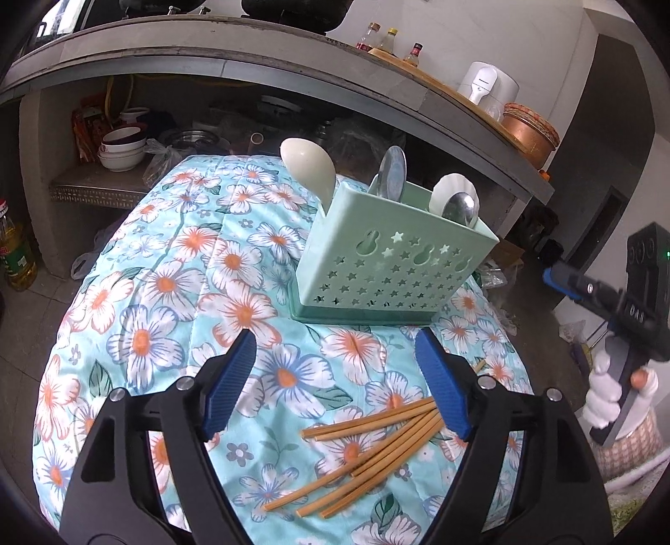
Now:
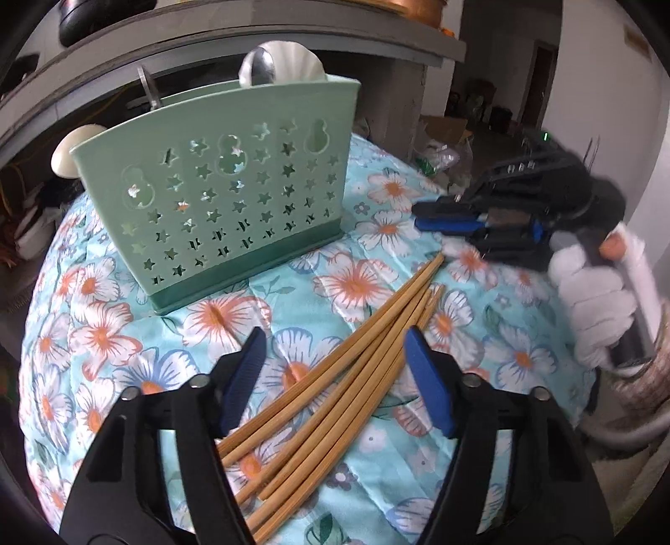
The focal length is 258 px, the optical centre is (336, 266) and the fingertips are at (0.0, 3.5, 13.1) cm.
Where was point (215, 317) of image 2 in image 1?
[353, 345]
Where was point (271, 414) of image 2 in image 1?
[376, 421]
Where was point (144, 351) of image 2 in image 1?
[286, 345]
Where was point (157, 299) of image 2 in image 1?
[303, 309]
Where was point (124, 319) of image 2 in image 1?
[272, 311]
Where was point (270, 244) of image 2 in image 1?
[394, 310]
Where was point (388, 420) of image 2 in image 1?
[436, 445]
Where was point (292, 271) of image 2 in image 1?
[403, 336]
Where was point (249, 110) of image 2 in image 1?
[449, 234]
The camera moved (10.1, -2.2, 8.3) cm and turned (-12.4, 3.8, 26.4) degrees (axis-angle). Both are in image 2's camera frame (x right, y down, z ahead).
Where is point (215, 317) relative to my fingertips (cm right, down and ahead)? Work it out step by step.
Match in image 1: (353, 345)
Lens distortion: too large to triangulate
Depth by eye ≈ 16.0 cm
Right of the camera ≈ -8.3 cm
Down from the camera ≈ 3.5 cm
From the fingertips = (right, down, depth) − fingertips = (-8.3, 3.5, 16.0) − (0.0, 3.5, 13.1) = (-8.3, 0.0, 2.9) cm
If I closed now, would that point be between the fingertips? no
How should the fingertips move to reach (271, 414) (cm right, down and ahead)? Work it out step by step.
Match in image 1: (376, 421)
Lens distortion: too large to triangulate
Depth by eye ≈ 12.5 cm
Right of the camera ≈ -3.7 cm
Down from the camera ≈ 8.3 cm
From the fingertips = (right, down, depth) − fingertips = (-3.7, 8.3, 12.5) − (0.0, 3.5, 13.1) = (-3.7, 4.8, -0.6) cm
If I closed now, would that point be between the fingertips? no
